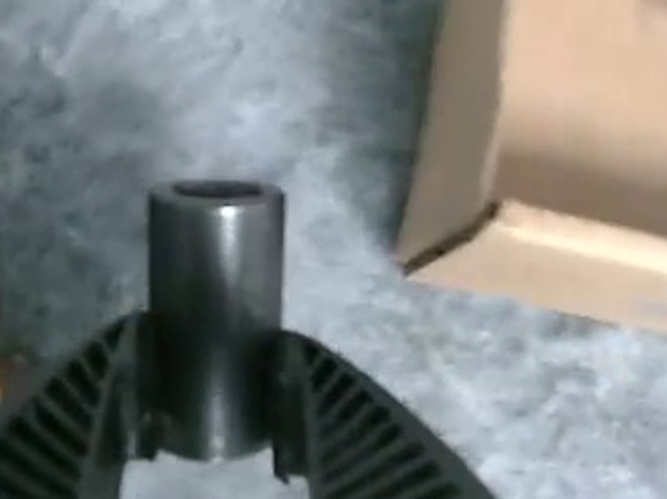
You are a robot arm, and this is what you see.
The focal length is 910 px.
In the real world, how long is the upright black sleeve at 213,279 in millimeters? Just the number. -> 39
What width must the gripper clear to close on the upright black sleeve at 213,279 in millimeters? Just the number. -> 19
